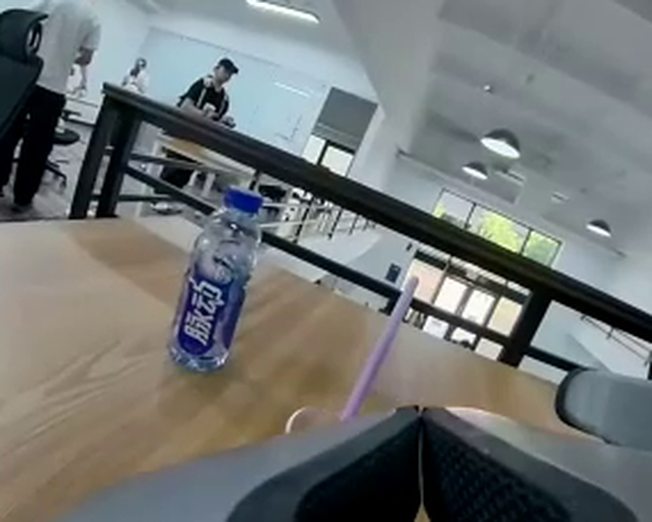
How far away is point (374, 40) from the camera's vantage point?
9.430 ft

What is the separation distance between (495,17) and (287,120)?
3481 millimetres

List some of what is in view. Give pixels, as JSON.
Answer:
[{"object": "straw", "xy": [378, 353]}]

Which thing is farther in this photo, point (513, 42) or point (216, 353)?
point (513, 42)

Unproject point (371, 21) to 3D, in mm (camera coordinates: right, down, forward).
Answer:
(299, -2045, 2594)

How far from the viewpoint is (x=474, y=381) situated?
25.66 inches

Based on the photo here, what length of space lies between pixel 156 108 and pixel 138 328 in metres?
0.939

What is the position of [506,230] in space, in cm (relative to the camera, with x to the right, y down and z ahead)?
(364.8, -63.0, 637.5)

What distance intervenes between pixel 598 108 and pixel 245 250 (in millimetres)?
5446

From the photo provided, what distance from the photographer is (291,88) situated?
5.359m

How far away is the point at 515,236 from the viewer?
6.317m

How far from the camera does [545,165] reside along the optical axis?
558.4cm

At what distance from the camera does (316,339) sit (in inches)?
23.82

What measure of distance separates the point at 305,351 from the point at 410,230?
1.665 ft

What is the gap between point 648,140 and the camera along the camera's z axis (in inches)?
137.05

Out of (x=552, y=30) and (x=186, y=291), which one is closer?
(x=186, y=291)

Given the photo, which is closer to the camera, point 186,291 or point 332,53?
point 186,291

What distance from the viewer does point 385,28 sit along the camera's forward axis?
9.479 ft
